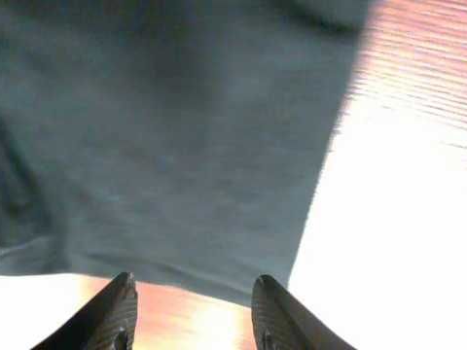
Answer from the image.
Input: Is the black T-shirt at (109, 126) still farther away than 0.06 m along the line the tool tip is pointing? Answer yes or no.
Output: yes
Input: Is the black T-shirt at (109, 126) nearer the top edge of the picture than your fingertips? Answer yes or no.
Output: yes
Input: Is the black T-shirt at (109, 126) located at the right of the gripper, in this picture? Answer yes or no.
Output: no
